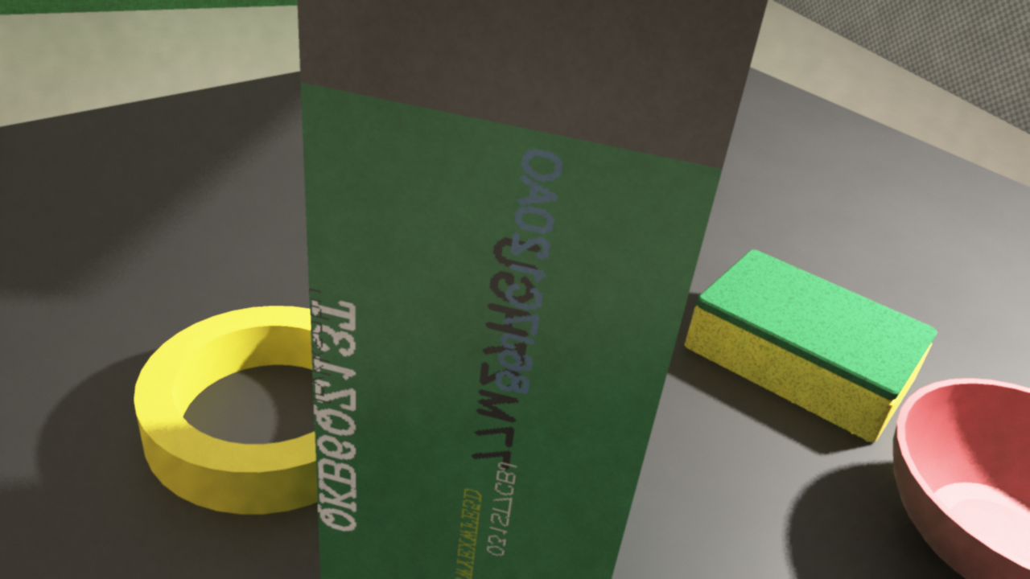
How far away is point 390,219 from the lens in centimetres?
11.9

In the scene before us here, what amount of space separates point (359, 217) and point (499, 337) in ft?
0.086

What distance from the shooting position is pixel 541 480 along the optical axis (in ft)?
0.458

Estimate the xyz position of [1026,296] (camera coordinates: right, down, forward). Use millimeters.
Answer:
(317, 4, 538)

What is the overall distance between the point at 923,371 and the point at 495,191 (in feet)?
1.376

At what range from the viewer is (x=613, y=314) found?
118mm

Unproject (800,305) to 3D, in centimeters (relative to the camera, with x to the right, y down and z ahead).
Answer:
(14.5, 0.8, 44.3)

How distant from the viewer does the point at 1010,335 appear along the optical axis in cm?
50.1

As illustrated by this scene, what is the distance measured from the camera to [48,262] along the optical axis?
0.463 meters

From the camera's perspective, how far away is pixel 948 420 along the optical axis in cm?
39.4

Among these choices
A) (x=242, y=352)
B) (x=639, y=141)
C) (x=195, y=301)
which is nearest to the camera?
(x=639, y=141)

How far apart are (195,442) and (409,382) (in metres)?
0.235

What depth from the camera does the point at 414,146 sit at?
0.367ft

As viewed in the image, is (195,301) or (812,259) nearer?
(195,301)

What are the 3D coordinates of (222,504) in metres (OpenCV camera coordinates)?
(-0.115, 0.084, 0.340)

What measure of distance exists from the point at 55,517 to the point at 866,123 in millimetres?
667

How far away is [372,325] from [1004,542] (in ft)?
1.128

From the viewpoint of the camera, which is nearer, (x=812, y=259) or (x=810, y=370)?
(x=810, y=370)

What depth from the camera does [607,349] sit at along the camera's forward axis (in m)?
0.122

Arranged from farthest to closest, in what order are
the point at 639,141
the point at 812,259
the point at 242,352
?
the point at 812,259 > the point at 242,352 > the point at 639,141

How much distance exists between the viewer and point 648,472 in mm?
384

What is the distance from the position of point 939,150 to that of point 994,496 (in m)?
0.404
